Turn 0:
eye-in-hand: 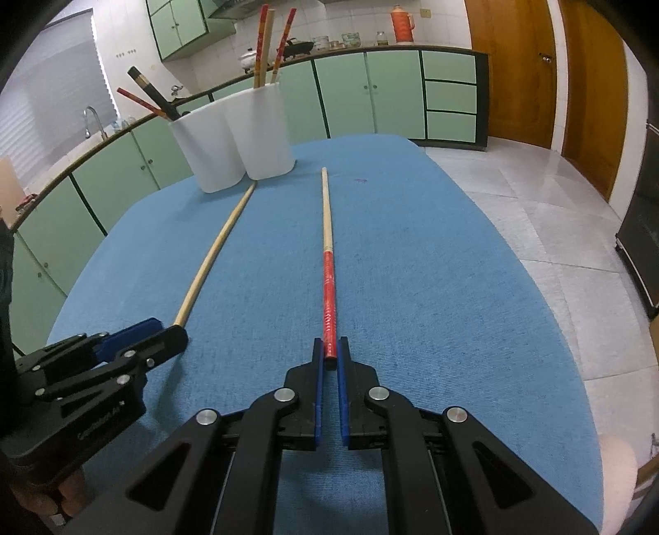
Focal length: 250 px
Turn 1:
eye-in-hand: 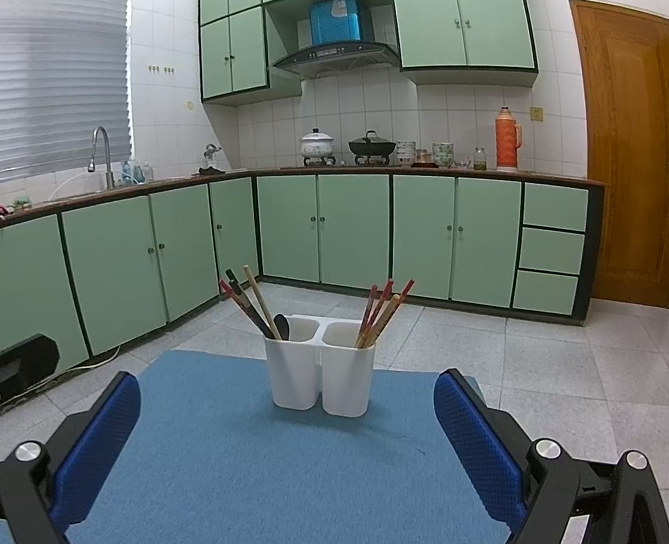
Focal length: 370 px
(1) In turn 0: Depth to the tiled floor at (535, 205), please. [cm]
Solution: 93.7 cm.
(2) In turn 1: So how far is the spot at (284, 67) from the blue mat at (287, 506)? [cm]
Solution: Just about 237.7 cm.
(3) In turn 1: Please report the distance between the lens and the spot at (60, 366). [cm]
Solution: Estimated at 119.3 cm.
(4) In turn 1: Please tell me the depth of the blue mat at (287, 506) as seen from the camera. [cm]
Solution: I'd estimate 33.6 cm.
